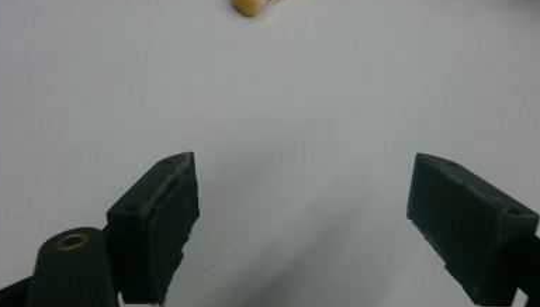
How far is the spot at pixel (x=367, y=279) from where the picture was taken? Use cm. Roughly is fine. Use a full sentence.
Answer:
Judging by eye, the spot at pixel (x=367, y=279) is 14 centimetres from the camera.
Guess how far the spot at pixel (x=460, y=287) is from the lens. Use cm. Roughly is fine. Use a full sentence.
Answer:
Measured from the camera, the spot at pixel (x=460, y=287) is 14 centimetres away.
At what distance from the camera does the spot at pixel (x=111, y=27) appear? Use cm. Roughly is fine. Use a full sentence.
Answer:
The camera sees the spot at pixel (x=111, y=27) at a depth of 23 centimetres.
